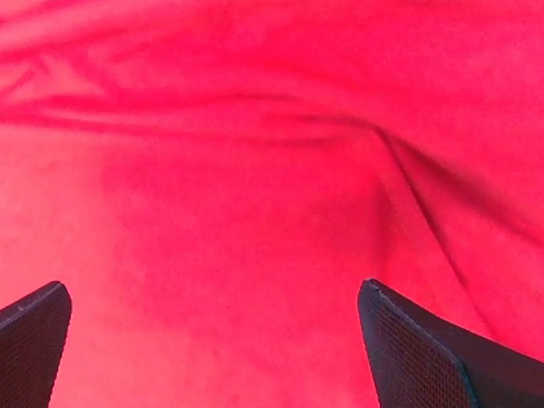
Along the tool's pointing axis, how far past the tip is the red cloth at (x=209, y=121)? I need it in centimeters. 8.5 centimeters
